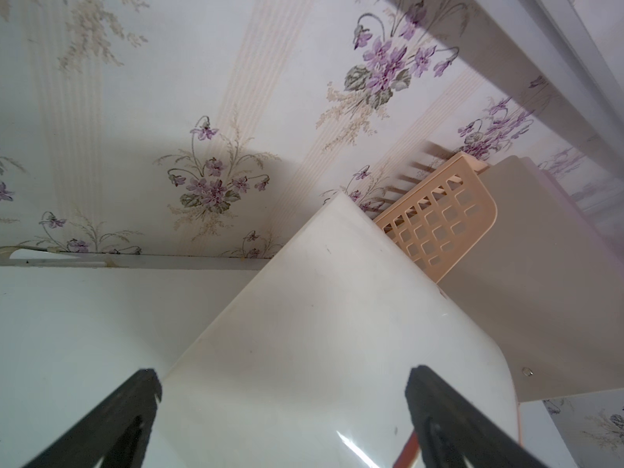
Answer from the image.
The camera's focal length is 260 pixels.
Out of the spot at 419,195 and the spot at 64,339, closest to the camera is the spot at 64,339.
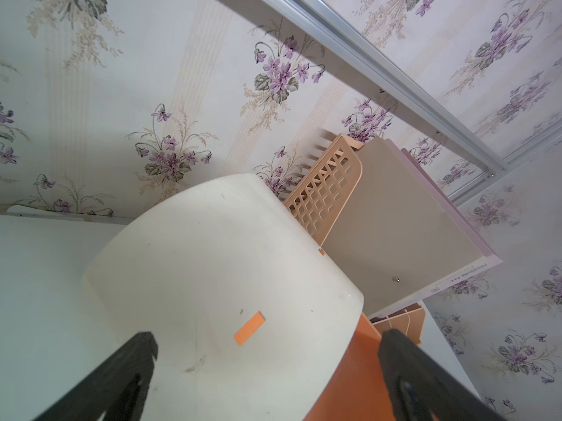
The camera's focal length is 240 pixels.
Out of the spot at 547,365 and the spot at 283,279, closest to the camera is the spot at 283,279.
